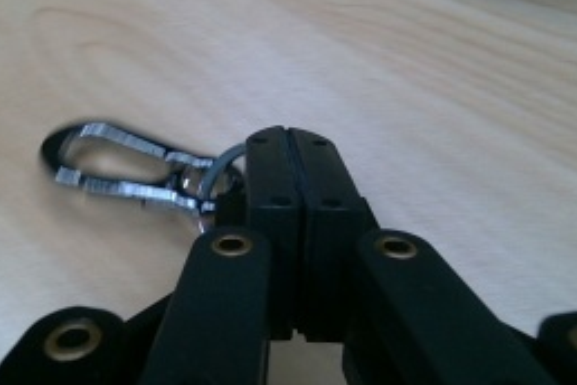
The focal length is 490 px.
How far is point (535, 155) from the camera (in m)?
0.115
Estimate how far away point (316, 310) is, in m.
0.078
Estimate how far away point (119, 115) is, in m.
0.126
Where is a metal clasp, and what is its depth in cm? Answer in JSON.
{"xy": [182, 191], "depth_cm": 10.2}
